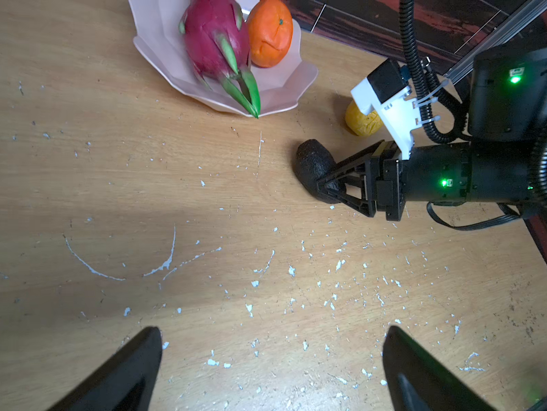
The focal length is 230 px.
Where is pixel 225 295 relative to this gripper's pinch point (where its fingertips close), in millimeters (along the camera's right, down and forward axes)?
(-48, 40, 151)

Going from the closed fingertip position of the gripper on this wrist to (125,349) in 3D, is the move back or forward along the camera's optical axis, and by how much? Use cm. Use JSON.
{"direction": "back", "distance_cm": 1.8}

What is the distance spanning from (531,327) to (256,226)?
54.8 centimetres

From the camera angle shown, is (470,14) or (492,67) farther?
(470,14)

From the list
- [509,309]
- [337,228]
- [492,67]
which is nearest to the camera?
[492,67]

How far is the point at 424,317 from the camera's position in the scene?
0.346 meters

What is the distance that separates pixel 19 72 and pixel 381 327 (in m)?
0.517

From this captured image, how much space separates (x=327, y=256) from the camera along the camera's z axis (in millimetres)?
317

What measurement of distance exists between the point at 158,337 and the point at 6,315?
0.618ft

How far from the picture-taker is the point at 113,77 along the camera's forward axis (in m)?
0.283

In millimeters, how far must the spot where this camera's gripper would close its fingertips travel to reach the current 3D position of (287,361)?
188

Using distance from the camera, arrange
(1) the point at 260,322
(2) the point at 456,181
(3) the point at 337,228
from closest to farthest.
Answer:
(2) the point at 456,181, (1) the point at 260,322, (3) the point at 337,228

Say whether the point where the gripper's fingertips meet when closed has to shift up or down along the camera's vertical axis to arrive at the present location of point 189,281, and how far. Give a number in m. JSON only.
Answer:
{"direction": "down", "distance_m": 0.024}

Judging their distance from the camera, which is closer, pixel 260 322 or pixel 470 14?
pixel 260 322

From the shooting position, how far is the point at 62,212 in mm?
213

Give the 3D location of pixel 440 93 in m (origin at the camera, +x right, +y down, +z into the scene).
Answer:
(0.157, -0.099, 0.223)

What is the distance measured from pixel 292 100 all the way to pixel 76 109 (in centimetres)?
26.3

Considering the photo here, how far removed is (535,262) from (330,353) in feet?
1.878

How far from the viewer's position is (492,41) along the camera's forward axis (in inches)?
24.41

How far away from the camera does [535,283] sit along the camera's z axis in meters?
0.499

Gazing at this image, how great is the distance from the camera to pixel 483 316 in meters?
0.398

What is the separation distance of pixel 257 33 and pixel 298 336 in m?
0.355

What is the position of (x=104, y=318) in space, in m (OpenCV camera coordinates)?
(-0.152, 0.094, 0.198)

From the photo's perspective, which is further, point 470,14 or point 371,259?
point 470,14

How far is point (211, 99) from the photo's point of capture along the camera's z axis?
0.285m

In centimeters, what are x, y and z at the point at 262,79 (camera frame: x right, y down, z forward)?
(-1.7, -18.2, 35.6)

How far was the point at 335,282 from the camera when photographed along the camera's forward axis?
0.308 meters
